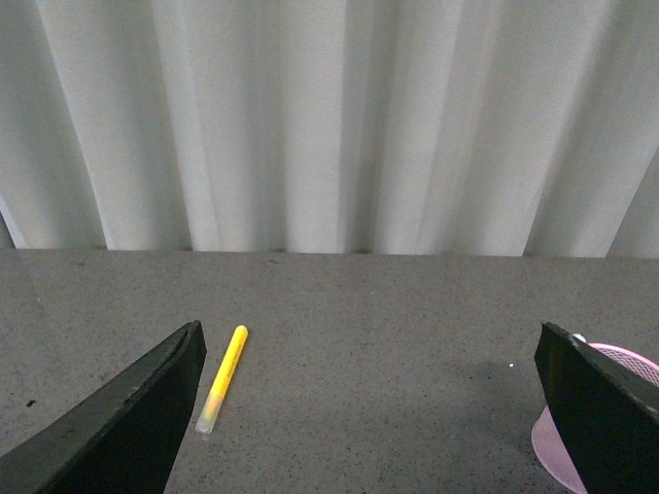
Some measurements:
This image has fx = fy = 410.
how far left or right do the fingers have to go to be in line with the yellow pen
Left: 11.7 cm.
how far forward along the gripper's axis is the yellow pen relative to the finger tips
Approx. 21.1 cm.
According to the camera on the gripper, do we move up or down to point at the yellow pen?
Down.
